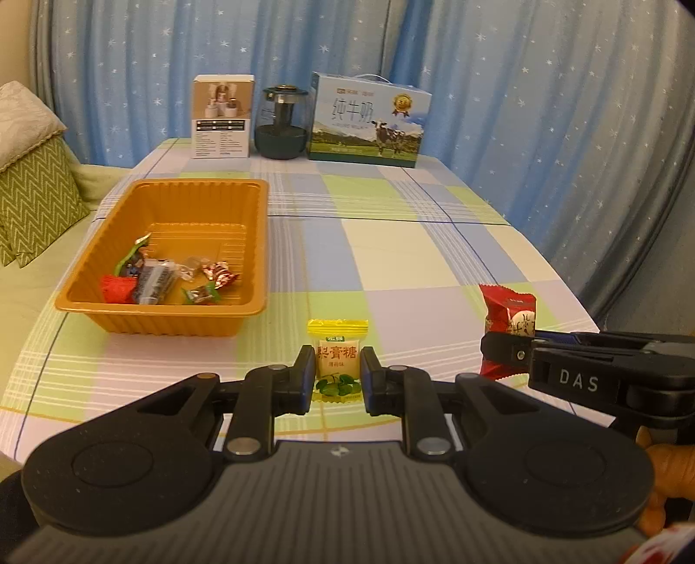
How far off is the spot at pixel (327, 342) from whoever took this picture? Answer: 158 millimetres
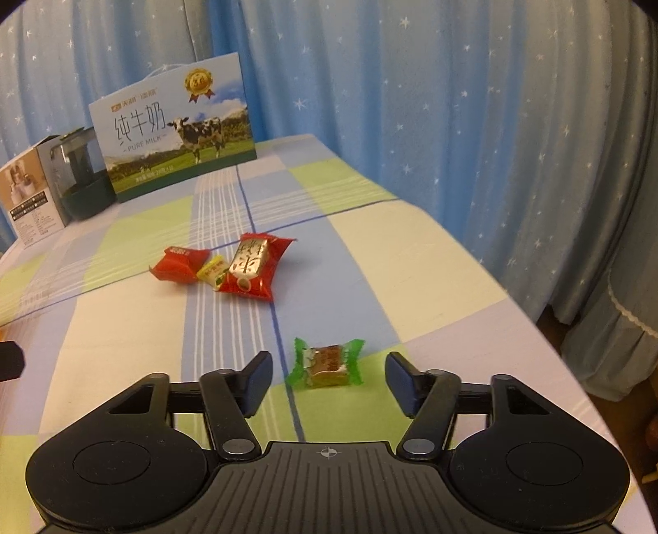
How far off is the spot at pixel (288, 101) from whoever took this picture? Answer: 611 millimetres
